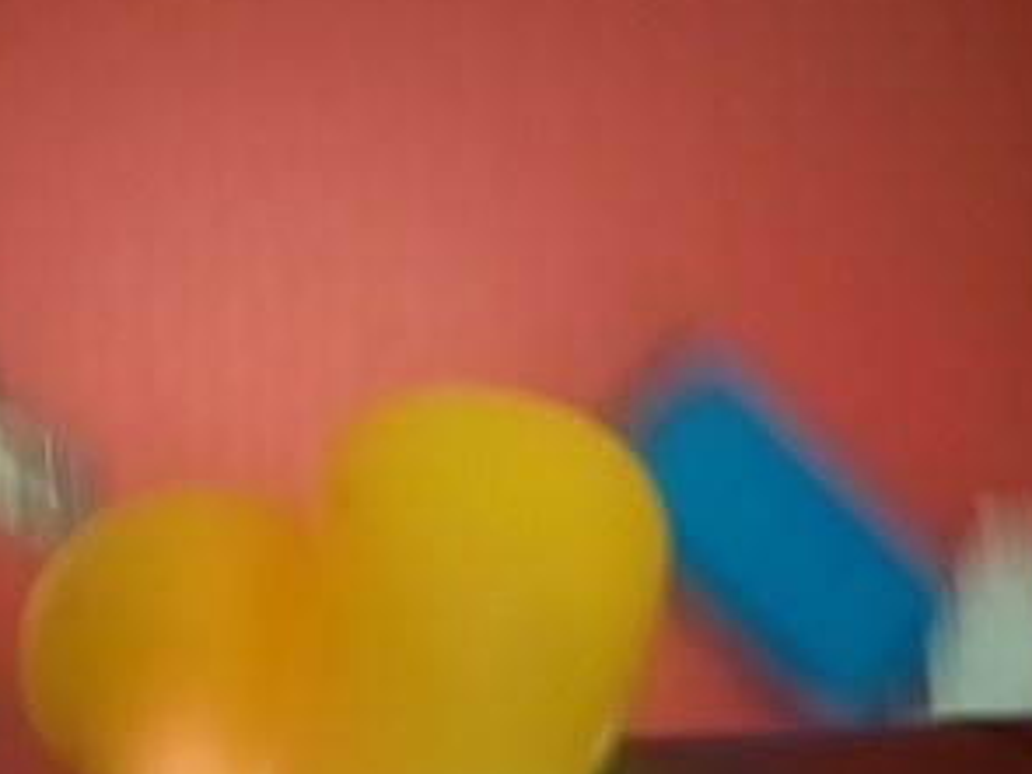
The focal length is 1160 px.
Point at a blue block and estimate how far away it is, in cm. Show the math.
Position in the image: (820, 593)
Opposite edges: (642, 410), (919, 687)
Size in the image = sqrt((919 - 642)^2 + (687 - 410)^2) = 392 px
True size ≈ 7.2 cm
Depth = focal length * true size / size in the image = 1160 * 7.2 / 392 = 21.3 cm
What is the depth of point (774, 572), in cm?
20.4
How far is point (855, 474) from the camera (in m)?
0.215
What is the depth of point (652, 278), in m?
0.211
